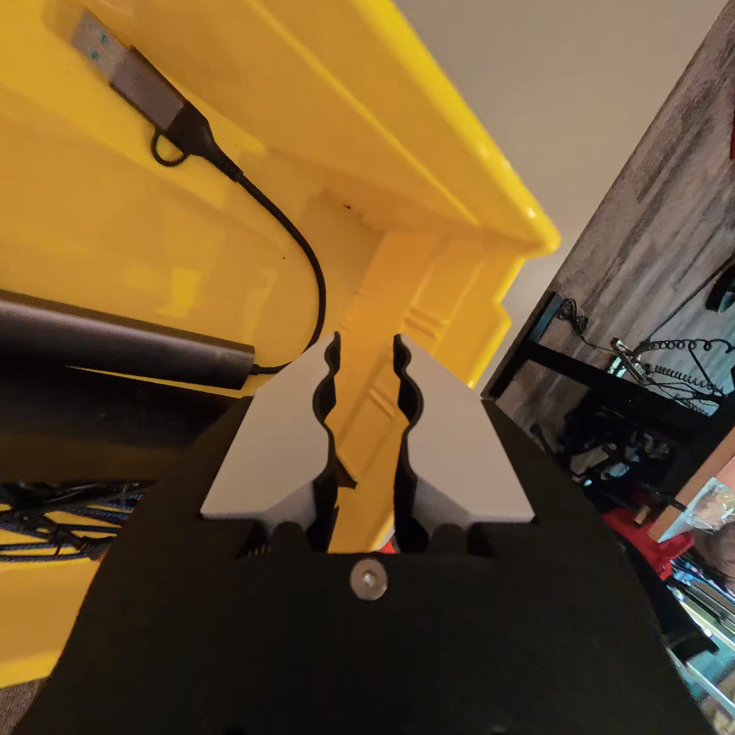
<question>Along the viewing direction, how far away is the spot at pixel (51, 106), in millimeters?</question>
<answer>110 mm</answer>
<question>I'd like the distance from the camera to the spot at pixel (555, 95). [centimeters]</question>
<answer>20.7 cm</answer>
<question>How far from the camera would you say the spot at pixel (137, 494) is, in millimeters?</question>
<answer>160 mm</answer>
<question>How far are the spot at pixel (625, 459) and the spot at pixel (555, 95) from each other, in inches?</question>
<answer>117.4 in</answer>
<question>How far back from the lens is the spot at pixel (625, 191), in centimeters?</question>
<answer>136.9 cm</answer>
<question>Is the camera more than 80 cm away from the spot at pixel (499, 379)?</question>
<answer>yes</answer>
